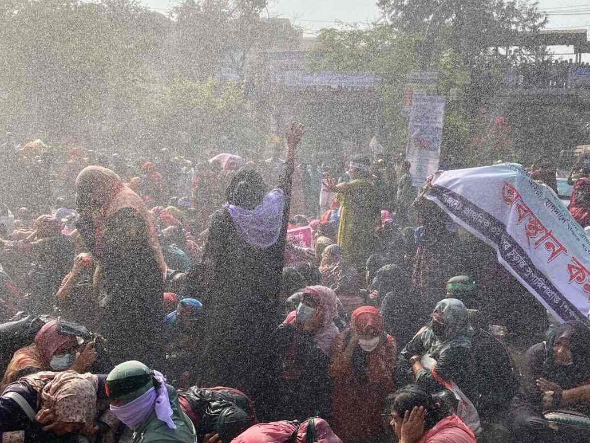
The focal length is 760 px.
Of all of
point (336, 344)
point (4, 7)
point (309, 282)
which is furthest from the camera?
point (4, 7)

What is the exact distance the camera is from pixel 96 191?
16.8 feet

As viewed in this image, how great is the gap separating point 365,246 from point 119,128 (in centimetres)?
2002

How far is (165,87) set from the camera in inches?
892

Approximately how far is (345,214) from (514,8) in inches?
1266

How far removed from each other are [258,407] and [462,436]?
85.3 inches

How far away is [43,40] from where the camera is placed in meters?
23.0

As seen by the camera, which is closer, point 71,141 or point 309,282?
point 309,282

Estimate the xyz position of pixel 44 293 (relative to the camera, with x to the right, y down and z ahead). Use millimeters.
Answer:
(-2543, 726, 7627)

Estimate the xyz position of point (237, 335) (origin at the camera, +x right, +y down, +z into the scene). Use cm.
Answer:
(-42, 83, 547)

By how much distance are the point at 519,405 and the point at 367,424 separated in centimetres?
112

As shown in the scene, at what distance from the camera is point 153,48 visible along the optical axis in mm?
27288

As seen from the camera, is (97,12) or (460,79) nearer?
(460,79)

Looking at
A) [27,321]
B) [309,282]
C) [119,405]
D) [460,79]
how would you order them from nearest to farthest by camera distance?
[119,405], [27,321], [309,282], [460,79]

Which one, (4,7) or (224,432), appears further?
(4,7)

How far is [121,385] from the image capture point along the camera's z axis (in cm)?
346

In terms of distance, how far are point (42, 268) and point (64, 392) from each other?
14.1 ft

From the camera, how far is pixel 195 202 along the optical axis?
12057 mm

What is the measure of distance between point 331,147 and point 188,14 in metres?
15.8

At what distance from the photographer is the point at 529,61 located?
3444cm

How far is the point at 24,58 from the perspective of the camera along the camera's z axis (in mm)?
23133

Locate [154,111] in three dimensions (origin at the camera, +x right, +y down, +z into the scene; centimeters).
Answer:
(-406, -316, 2201)

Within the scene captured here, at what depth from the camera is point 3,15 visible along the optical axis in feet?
76.8
